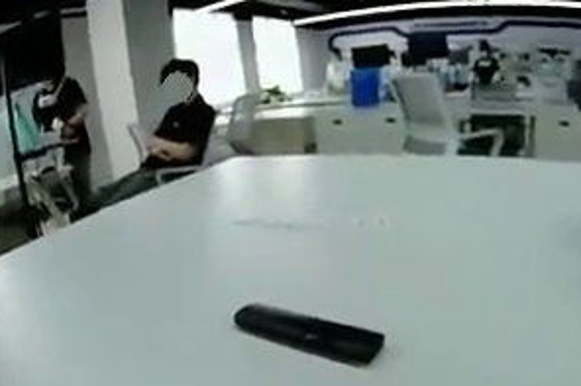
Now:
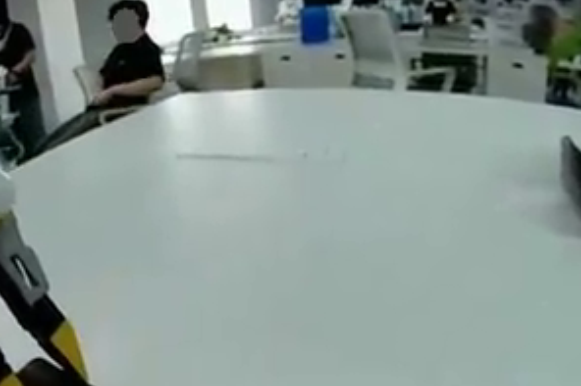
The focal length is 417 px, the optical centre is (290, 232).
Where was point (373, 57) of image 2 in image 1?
[424, 121]
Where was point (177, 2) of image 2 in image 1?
[229, 64]
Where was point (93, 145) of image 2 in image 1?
[148, 206]
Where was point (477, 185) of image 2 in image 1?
[528, 251]
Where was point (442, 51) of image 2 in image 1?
[490, 113]
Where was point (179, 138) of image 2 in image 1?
[235, 203]
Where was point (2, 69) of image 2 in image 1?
[58, 121]
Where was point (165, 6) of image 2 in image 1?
[217, 68]
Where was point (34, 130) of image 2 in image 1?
[87, 184]
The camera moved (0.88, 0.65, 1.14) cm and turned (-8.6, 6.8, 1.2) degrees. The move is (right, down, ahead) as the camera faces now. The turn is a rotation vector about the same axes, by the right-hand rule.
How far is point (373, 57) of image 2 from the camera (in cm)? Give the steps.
Same point in image 1: (424, 121)
Lens distortion: too large to triangulate
Depth ≈ 200.6 cm
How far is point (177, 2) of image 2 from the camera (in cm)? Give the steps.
Same point in image 1: (229, 64)
Lens distortion: too large to triangulate
Depth ≈ 458.4 cm
